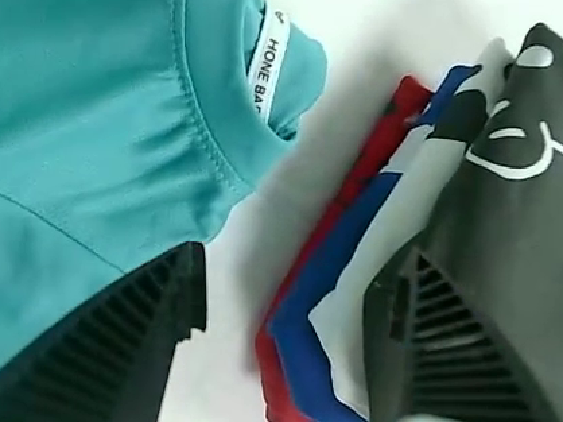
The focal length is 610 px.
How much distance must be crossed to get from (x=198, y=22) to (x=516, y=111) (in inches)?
4.26

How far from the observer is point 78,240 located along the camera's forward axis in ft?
0.679

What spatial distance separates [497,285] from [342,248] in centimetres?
5.2

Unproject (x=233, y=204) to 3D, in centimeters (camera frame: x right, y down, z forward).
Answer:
(-1.8, -0.2, 22.3)

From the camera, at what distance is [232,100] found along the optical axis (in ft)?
0.675

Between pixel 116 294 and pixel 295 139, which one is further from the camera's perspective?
pixel 295 139

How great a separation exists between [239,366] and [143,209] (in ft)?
0.232

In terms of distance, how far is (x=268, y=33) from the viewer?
20.6 cm

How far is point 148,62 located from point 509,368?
152 millimetres

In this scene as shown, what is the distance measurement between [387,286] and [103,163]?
103 millimetres

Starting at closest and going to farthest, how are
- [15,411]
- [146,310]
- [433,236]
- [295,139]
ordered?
[15,411]
[146,310]
[433,236]
[295,139]

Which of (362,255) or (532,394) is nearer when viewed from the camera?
(532,394)

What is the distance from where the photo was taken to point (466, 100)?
21.4cm

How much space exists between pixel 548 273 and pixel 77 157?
0.159 metres

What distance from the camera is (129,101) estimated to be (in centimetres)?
20.4

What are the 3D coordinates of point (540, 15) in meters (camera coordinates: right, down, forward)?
(0.111, -0.084, 0.266)

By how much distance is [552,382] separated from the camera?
0.679 ft

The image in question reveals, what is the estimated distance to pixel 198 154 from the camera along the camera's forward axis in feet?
0.700

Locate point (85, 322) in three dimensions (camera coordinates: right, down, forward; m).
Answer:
(-0.033, 0.019, 0.102)

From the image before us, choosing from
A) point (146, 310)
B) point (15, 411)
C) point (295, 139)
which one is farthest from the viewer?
point (295, 139)

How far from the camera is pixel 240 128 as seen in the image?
210mm

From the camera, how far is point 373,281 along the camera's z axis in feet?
0.622

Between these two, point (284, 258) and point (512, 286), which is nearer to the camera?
point (512, 286)
